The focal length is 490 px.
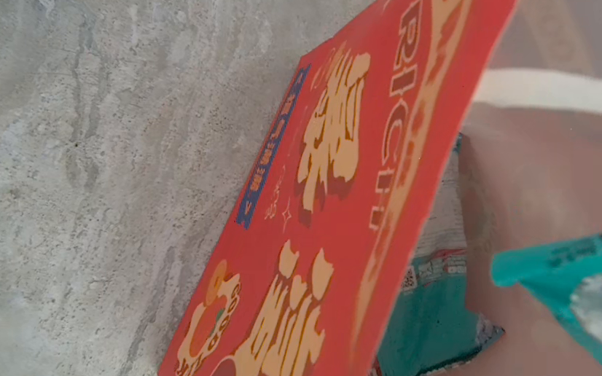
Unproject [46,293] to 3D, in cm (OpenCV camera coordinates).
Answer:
(-14.7, 5.6, 31.0)

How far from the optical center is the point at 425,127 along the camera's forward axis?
3.58 inches

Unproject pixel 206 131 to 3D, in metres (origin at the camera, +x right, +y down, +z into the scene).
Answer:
(-0.060, -0.036, 0.327)

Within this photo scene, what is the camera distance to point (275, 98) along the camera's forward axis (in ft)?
1.10

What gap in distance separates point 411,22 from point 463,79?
32 millimetres

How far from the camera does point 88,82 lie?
318mm

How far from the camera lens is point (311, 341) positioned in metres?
0.11

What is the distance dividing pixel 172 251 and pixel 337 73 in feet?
0.61

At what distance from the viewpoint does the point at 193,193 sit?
324 millimetres

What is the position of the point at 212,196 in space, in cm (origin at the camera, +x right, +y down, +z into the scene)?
(-5.6, 0.4, 32.6)

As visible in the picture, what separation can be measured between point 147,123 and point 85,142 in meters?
0.04

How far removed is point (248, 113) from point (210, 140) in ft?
0.10

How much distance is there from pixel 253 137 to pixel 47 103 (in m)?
0.12

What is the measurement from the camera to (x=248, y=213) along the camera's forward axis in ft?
0.78

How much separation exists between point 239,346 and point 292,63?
0.22m

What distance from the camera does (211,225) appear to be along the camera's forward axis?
12.79 inches

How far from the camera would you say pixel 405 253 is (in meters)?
0.08

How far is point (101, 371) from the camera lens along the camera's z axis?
31.2 cm
